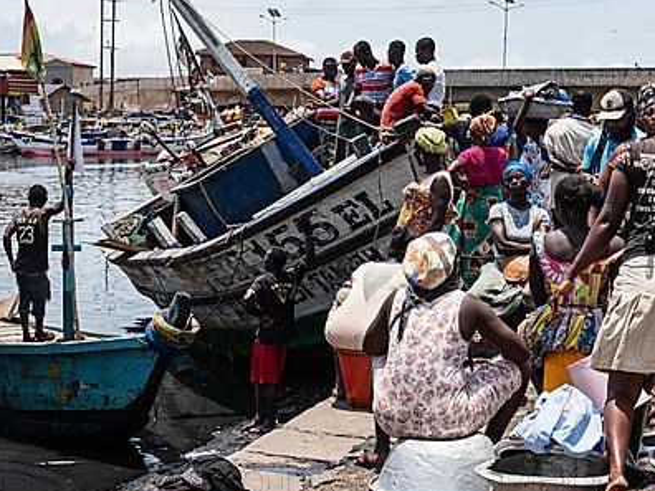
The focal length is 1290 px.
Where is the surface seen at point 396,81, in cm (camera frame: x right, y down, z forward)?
(62, -148, 1171)

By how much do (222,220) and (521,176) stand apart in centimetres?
598

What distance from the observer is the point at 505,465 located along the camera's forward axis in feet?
17.3

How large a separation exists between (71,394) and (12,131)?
5675cm

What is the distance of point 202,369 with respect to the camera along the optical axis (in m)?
13.5

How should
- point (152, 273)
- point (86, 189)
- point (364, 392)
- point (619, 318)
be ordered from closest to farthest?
point (619, 318) < point (364, 392) < point (152, 273) < point (86, 189)

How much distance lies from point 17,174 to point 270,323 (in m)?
43.9

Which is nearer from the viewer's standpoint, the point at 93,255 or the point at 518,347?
the point at 518,347

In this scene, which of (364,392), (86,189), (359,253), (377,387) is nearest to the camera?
(377,387)

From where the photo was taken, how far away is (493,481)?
505cm

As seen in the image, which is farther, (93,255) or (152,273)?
(93,255)

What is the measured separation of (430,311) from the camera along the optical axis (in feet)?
18.5

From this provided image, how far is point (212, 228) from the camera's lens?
1387 cm

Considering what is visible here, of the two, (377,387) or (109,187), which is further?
(109,187)

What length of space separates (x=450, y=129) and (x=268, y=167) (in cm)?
290

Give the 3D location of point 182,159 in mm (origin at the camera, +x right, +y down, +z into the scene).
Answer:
(-1813, -1077, 16181)

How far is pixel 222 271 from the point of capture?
1243cm

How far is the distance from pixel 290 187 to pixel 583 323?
762 centimetres

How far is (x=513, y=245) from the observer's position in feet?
26.3

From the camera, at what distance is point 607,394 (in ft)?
16.7

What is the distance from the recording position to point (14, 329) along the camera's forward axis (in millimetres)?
12532

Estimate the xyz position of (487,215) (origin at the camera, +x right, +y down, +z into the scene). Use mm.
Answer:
(1159, -216, 9367)

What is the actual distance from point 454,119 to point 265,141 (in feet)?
8.76
